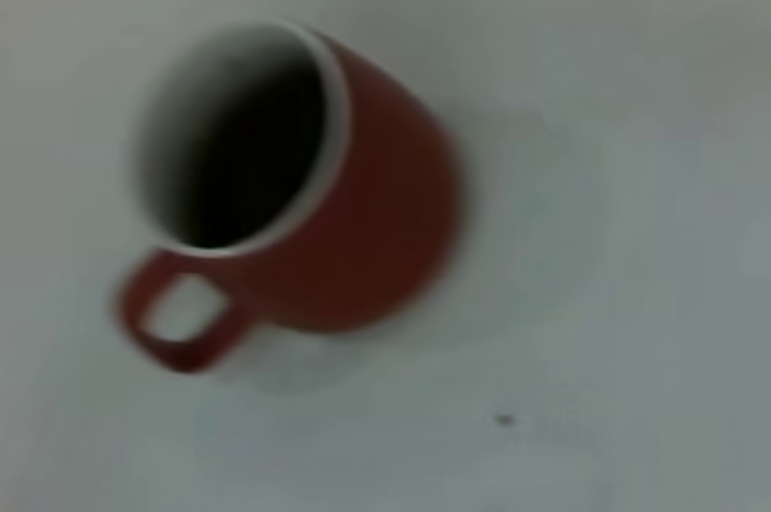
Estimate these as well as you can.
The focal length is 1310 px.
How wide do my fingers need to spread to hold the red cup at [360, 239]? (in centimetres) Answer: Approximately 11.3 cm
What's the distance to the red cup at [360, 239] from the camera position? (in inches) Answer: Approximately 16.9 in
